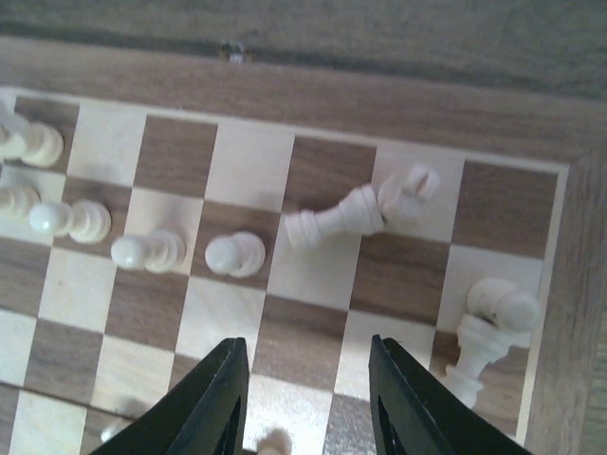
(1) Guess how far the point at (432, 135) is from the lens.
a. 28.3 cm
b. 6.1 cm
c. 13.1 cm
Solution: c.
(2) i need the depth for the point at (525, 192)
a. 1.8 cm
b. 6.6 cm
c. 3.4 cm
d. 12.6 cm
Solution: d.
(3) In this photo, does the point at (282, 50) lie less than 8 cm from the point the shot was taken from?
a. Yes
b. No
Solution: b.
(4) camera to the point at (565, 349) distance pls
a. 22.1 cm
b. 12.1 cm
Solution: b.
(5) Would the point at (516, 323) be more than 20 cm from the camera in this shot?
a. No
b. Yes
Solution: a.
